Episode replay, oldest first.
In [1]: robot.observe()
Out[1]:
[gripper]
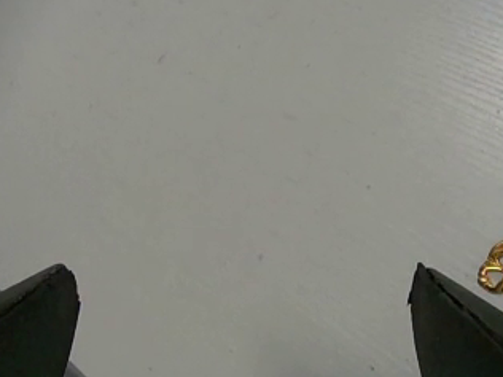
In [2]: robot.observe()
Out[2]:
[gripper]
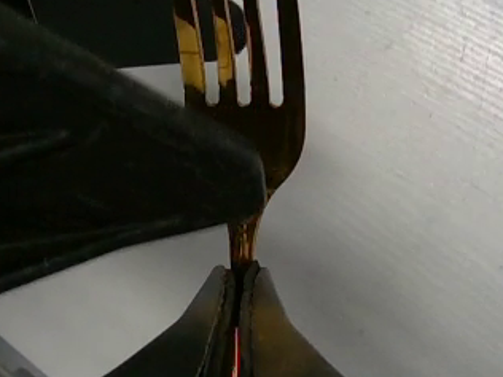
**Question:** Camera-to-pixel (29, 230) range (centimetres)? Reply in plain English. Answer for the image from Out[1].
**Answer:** About 44.6 cm from the camera.

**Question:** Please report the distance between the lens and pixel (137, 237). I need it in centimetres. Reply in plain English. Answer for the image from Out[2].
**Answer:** Somewhere near 11.5 cm.

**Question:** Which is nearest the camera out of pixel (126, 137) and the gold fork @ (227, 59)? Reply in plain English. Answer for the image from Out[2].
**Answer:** Pixel (126, 137) is closer.

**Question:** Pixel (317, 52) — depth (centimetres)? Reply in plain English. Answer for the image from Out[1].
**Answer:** I'd estimate 34.0 cm.

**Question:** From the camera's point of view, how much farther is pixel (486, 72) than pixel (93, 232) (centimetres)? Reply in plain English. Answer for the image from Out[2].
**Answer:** Pixel (486, 72) is 16.8 cm farther back.

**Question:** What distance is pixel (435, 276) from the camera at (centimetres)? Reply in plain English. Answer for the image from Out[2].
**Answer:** About 28.9 cm from the camera.

